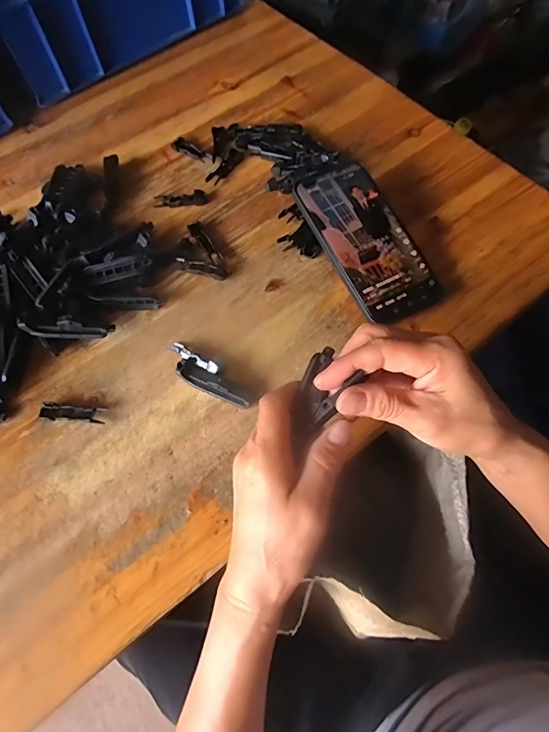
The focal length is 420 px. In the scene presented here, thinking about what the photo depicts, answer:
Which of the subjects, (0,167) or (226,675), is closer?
(226,675)

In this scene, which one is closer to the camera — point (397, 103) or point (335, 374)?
point (335, 374)

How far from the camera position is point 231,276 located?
16.09 inches

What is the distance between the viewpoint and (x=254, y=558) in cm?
23.3

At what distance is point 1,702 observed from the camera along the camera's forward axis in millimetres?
274

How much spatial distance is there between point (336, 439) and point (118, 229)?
32.2 cm

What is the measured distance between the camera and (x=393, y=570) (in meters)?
0.46

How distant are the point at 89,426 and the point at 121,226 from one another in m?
0.21

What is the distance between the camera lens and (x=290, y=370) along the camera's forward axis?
36.8 cm

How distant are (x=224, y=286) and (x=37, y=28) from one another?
0.37 m

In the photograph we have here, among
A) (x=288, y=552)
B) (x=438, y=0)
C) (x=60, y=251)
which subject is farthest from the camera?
(x=438, y=0)

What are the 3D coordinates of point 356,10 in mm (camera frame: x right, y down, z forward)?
(151, -653, 776)

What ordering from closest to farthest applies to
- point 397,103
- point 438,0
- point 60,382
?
point 60,382
point 397,103
point 438,0

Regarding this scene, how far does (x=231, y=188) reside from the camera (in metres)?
0.46

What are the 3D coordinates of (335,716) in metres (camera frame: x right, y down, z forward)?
(0.056, 0.324, 0.390)

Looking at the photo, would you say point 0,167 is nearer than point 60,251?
No

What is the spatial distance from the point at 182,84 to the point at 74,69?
0.431ft

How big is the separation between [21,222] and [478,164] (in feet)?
1.64

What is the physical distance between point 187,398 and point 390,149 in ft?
1.18

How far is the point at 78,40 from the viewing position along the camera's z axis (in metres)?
0.50

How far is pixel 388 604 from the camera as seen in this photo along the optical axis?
445 millimetres

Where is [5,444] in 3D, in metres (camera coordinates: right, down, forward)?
(-0.220, 0.064, 0.345)

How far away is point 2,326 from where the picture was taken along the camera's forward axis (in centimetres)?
36.6
